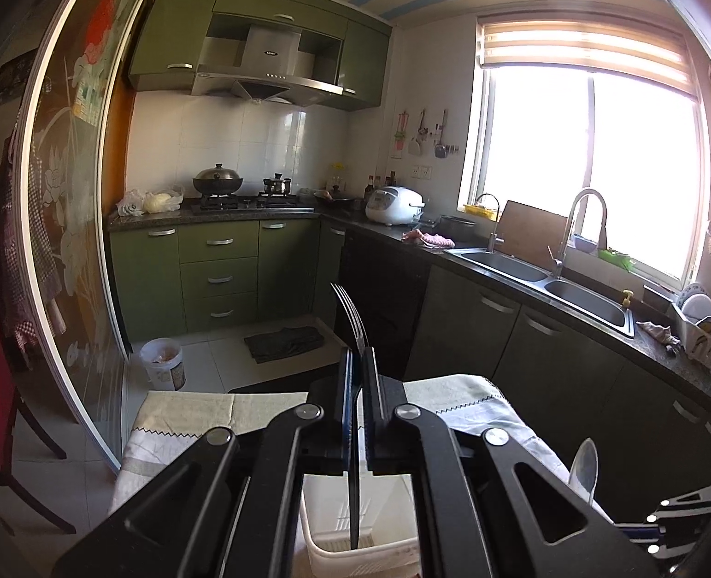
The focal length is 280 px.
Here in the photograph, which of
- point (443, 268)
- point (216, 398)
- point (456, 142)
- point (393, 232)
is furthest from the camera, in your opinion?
point (456, 142)

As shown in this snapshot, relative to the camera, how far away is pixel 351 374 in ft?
0.34

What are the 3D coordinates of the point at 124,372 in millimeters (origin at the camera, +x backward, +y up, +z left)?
(-1084, -443, 1222)

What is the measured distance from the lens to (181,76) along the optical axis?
40.51 inches

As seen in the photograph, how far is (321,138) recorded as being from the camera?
203.0cm

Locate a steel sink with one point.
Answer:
[542,280]

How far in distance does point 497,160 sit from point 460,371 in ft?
3.95

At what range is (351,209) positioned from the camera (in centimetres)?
185.0

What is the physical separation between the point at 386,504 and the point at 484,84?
6.483 ft

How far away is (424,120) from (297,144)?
0.96m

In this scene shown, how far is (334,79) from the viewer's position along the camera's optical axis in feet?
5.01

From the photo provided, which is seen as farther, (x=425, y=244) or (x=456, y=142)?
(x=456, y=142)

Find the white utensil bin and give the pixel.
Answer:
[330, 543]

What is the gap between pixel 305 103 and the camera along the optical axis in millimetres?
1761

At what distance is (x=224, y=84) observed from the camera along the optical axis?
1259 mm

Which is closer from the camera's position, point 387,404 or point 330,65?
point 387,404

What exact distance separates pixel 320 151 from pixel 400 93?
788mm

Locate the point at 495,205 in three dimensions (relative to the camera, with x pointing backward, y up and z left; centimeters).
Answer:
(-143.5, 47.4, -79.8)

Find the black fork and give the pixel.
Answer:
(355, 446)

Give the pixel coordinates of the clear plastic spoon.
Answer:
(583, 469)

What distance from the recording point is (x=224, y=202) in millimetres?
1536
